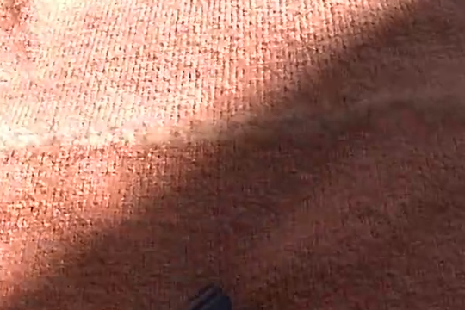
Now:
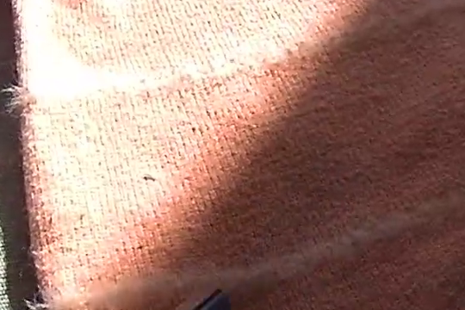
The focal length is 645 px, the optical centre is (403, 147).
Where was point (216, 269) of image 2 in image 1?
out of view
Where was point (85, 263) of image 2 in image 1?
out of view
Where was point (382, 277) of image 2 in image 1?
out of view
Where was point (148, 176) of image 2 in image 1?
out of view
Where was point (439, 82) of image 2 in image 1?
[328, 214]
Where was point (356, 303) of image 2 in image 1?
out of view
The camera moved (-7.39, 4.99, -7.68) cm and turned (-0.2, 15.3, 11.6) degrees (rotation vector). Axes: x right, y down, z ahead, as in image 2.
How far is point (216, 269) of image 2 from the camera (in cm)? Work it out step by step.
Same point in image 1: out of view, so can't triangulate
Estimated depth ≈ 17.1 cm
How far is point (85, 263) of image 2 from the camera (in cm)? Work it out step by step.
Same point in image 1: out of view, so can't triangulate
Estimated depth ≈ 16.3 cm
